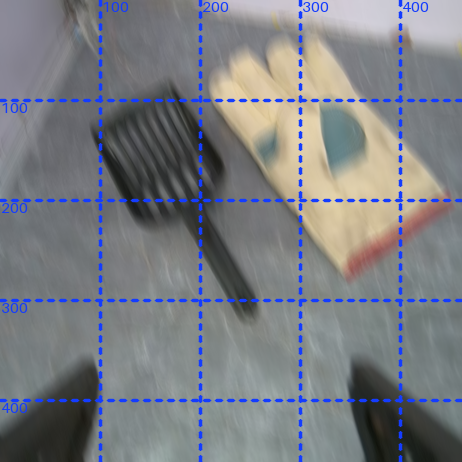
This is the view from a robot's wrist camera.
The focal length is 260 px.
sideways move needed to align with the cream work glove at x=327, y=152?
right: 11.1 cm
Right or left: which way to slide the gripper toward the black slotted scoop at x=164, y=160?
left
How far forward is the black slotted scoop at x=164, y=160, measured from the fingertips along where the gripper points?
22.3 cm
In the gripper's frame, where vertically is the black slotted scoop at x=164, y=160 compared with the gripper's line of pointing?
up: 2.1 cm
